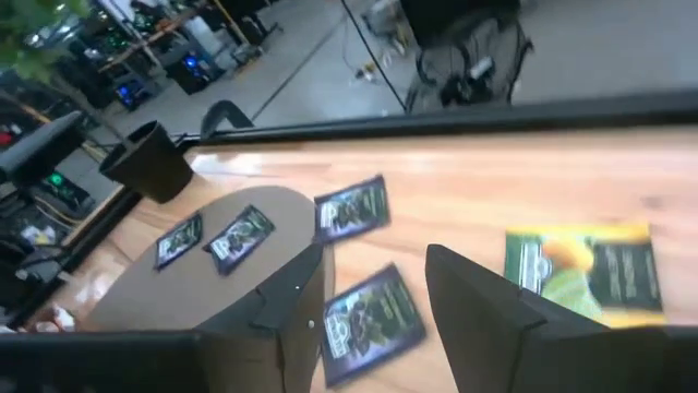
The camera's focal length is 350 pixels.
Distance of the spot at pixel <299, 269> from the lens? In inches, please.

Estimated at 3.3 in.

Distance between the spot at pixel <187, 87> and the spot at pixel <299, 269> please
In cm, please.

It comes to 543.6 cm.

